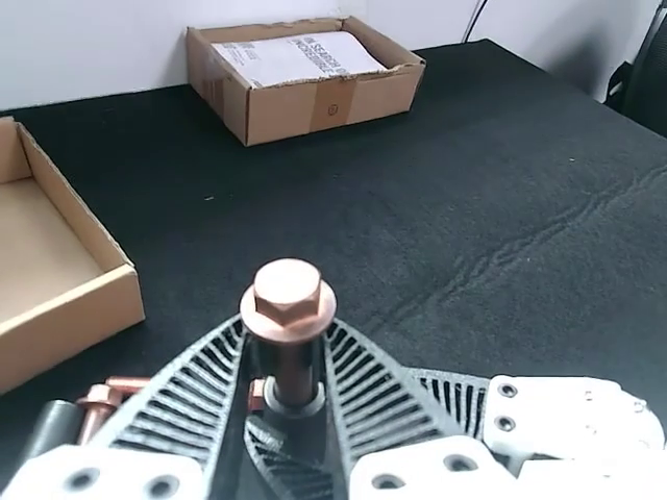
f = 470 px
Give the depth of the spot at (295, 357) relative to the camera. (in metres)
It's about 0.118 metres away.
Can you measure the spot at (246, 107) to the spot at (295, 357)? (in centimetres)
I'd say 37.9 centimetres.
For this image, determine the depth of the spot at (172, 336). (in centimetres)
Around 31.8 centimetres.
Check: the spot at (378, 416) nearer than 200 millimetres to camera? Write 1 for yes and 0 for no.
1
